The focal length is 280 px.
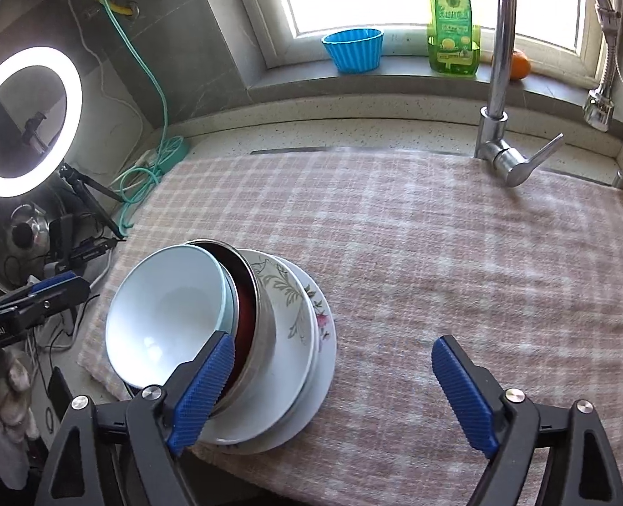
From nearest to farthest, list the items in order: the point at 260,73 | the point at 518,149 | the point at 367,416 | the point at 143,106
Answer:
the point at 367,416
the point at 518,149
the point at 260,73
the point at 143,106

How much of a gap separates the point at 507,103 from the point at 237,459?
620mm

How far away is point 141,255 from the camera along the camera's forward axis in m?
0.394

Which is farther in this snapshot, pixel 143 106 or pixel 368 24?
pixel 143 106

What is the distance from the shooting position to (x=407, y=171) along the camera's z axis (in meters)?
0.335

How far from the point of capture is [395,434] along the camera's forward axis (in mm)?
191

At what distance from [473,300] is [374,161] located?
0.223m

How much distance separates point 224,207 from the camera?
38.7cm

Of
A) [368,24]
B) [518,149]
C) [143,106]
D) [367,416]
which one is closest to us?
[367,416]

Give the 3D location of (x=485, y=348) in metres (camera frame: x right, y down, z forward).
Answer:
(0.154, 0.085, 0.205)

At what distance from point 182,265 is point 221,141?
0.464 meters

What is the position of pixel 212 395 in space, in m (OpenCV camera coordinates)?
(-0.037, 0.052, 0.089)

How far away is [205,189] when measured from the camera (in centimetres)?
42.5

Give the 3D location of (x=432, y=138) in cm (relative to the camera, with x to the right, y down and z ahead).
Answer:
(19.5, -19.1, 40.5)

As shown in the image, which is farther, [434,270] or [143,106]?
[143,106]

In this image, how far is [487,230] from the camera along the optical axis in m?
0.260

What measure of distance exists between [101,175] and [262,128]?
1.396 ft

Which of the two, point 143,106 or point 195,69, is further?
point 143,106

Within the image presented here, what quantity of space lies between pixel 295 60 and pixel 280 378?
612 mm

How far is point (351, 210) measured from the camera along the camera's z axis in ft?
1.050

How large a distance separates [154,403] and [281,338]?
174 mm

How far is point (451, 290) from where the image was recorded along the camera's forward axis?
0.240 meters

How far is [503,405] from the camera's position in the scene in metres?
0.060
